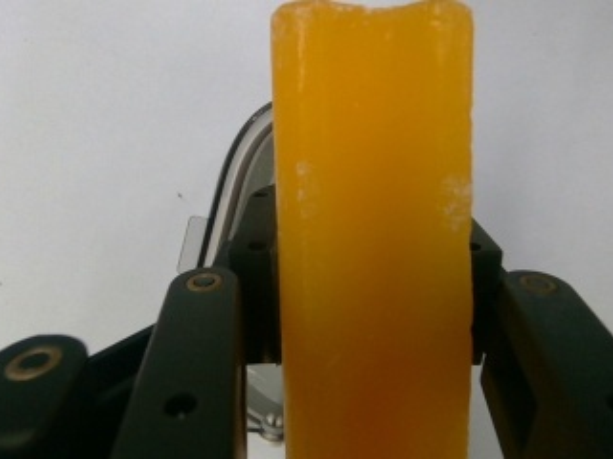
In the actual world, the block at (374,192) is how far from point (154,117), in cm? That's roughly 16.8 centimetres.
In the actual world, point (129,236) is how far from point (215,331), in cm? That's roughly 15.8 centimetres.
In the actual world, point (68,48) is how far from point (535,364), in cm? That's roughly 24.1 centimetres.
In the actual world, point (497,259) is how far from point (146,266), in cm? That's roughly 17.0 centimetres.
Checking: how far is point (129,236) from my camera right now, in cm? 20.5 centimetres, roughly.
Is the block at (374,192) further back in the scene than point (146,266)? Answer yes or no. no
